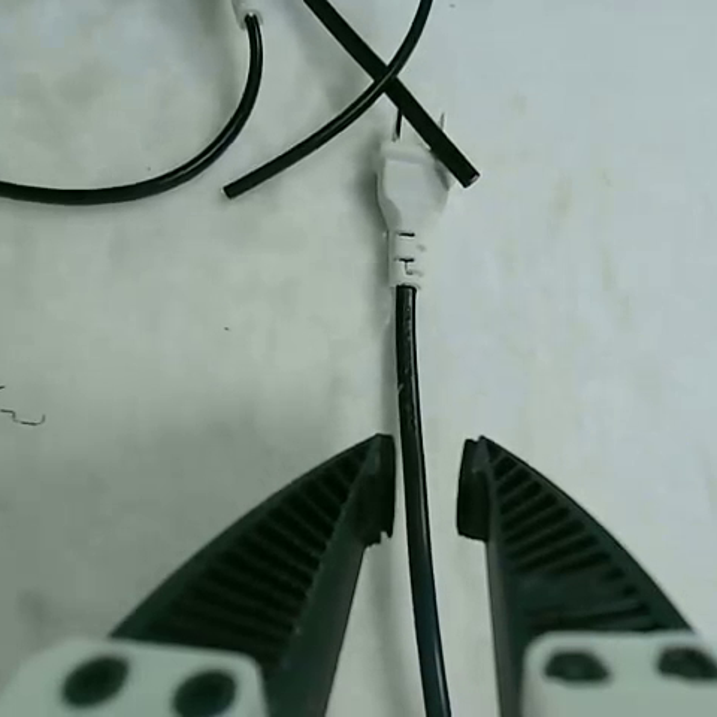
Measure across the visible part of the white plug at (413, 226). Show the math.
Real size: about 4.0 cm
Edge pixels: (413, 139), (413, 286)
Apparent size = 286 - 139 = 147 px
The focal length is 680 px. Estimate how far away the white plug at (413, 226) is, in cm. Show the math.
Distance = focal length * real size / apparent size = 680 * 4.0 / 147 = 18.5 cm
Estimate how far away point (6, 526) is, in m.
0.142
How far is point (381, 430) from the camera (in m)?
0.167
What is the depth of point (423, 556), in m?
0.157
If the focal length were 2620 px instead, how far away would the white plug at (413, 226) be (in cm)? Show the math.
Distance = focal length * real size / apparent size = 2620 * 4.0 / 147 = 71.3 cm
